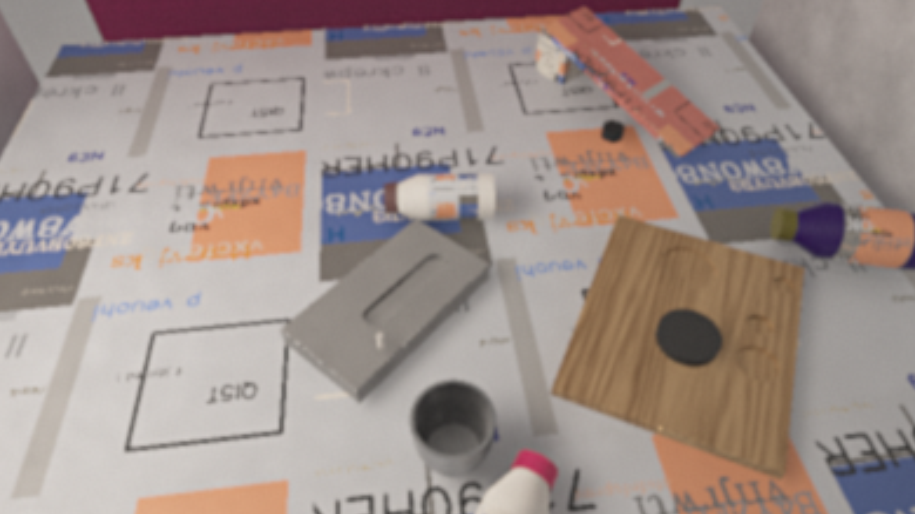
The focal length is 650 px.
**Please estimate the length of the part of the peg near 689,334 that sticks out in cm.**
0.8 cm.

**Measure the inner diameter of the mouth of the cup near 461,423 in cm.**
5.3 cm.

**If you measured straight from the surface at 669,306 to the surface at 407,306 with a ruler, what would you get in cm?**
22.1 cm.

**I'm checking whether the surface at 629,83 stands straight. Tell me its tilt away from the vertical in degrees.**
74 deg.

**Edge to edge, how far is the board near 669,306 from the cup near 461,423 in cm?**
6.2 cm.

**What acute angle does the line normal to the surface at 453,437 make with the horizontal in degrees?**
88 deg.

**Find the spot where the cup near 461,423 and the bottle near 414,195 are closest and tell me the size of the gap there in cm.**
19.5 cm.

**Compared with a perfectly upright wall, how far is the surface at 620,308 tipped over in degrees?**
90 deg.

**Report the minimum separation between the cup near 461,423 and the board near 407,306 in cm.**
5.3 cm.

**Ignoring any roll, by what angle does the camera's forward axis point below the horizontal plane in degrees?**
48 deg.

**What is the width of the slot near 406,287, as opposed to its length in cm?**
2.2 cm.

